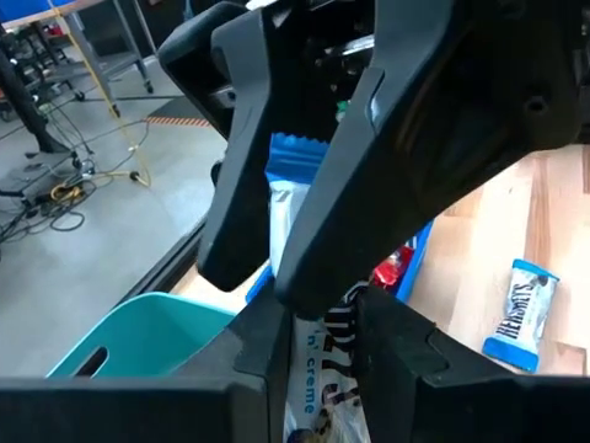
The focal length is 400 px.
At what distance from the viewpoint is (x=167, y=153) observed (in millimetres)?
2867

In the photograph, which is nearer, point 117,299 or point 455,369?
point 455,369

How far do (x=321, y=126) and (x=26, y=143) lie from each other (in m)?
4.068

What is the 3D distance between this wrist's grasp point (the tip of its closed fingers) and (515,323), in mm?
240

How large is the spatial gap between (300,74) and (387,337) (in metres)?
0.082

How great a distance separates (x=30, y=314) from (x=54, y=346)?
12.56 inches

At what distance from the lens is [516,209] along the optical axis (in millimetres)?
397

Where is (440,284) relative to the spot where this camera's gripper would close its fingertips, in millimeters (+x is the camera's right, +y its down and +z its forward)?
(119, 35, 237)

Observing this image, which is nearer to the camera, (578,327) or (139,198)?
(578,327)

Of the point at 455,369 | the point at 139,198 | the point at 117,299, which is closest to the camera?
the point at 455,369

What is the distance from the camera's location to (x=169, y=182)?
2490 millimetres

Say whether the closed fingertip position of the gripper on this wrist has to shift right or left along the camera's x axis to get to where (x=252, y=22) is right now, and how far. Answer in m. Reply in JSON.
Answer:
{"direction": "left", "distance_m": 0.018}

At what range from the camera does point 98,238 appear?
216.5 cm

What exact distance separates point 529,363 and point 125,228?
2199 millimetres

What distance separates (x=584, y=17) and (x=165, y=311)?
29.2 cm

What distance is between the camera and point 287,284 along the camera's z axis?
0.075 metres

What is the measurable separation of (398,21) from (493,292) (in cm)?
30.0

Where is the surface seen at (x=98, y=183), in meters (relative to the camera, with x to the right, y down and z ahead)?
(-1.371, -0.262, 2.722)

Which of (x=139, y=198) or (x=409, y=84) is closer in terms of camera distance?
(x=409, y=84)

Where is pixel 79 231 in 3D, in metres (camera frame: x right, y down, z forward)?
(-1.258, 0.061, 2.261)

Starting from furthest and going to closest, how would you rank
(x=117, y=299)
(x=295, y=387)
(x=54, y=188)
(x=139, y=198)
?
(x=54, y=188) > (x=139, y=198) > (x=117, y=299) > (x=295, y=387)

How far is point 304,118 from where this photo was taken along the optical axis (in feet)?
0.393

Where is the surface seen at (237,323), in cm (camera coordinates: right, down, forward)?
(-1.1, 2.0, 7.7)

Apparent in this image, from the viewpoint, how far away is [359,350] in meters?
0.094

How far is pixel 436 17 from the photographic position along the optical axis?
7.7 cm

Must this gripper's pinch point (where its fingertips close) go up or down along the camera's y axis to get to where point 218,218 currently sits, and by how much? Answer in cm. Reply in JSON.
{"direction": "up", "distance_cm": 2.1}

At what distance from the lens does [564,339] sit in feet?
0.934
